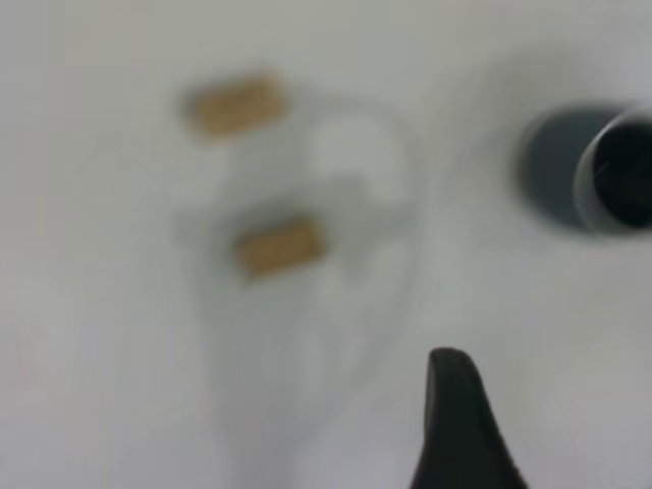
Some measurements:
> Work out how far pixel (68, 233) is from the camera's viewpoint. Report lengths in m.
roughly 0.440 m
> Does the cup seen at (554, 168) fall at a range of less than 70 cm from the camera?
yes
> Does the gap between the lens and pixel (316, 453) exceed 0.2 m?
yes
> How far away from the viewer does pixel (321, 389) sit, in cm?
roughly 46.7 cm
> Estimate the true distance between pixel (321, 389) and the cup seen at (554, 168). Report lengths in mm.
roughly 228 mm
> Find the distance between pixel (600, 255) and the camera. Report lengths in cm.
roughly 46.7 cm
